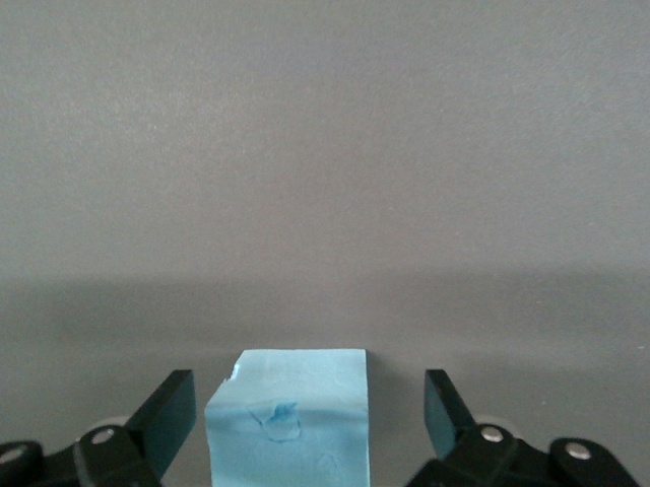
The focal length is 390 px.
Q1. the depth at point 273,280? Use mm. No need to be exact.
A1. 194 mm, roughly.

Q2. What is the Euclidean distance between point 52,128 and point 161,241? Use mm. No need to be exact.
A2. It comes to 76 mm.

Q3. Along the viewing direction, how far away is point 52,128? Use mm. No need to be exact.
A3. 189 mm, roughly.

